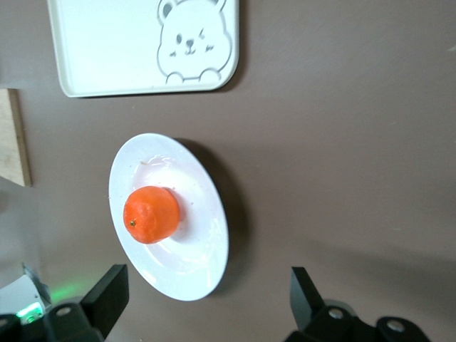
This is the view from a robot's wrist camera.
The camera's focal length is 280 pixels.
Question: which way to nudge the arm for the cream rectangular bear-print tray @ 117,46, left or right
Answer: left

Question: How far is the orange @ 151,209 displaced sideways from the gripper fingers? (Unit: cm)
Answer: left: 8.4

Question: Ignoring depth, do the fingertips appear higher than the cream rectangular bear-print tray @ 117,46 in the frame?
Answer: no

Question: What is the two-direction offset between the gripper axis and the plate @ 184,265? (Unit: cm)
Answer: left: 5.1, then down: 9.5

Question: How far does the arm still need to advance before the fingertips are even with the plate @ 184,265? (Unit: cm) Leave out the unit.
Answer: 20.9

